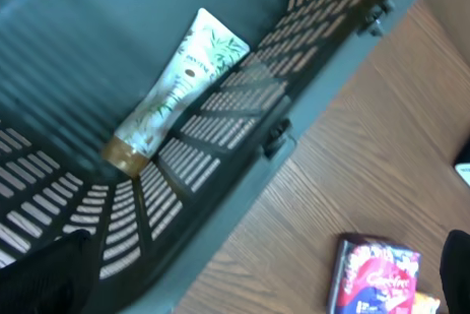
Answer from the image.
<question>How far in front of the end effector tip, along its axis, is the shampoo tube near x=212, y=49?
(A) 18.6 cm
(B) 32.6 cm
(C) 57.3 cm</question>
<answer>B</answer>
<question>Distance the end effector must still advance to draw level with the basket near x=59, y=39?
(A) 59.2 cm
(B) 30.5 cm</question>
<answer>B</answer>
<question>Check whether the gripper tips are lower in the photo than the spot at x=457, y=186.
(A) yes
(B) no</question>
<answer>A</answer>
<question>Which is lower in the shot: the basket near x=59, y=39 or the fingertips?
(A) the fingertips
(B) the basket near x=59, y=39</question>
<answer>A</answer>
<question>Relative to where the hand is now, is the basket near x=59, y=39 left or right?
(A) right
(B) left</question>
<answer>B</answer>
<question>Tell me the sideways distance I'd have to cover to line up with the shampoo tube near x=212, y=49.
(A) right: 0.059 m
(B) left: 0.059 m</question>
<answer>B</answer>
